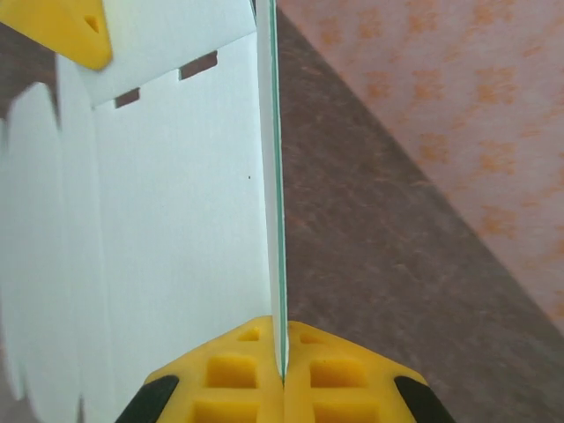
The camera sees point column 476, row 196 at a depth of 19.8 inches.
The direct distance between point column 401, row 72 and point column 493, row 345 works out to 16.0 inches.
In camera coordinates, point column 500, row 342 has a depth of 17.3 inches.
